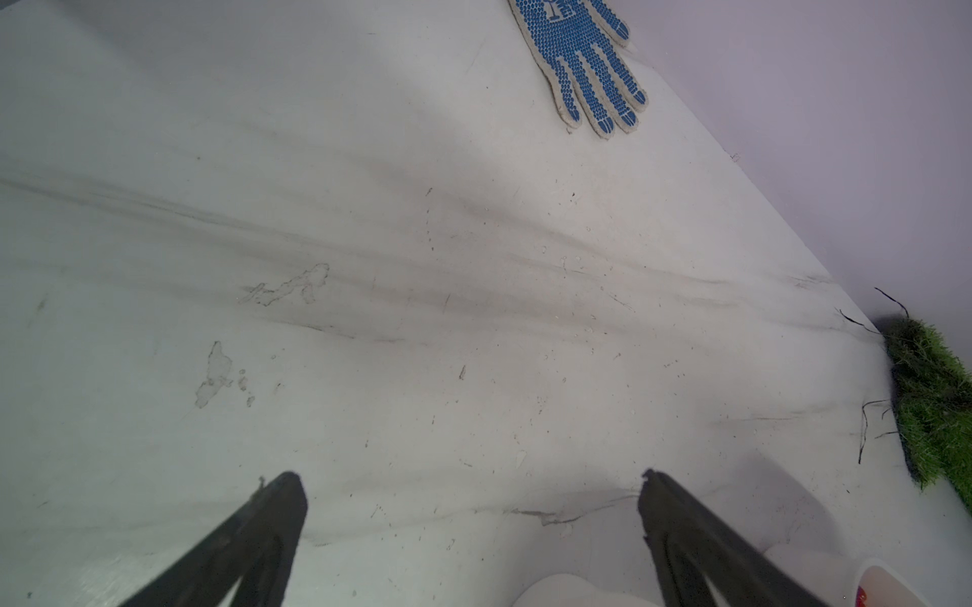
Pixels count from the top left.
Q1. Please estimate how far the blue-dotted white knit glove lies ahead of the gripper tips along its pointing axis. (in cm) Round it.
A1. 33 cm

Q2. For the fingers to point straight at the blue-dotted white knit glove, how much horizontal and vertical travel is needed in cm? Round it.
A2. right by 9 cm / up by 13 cm

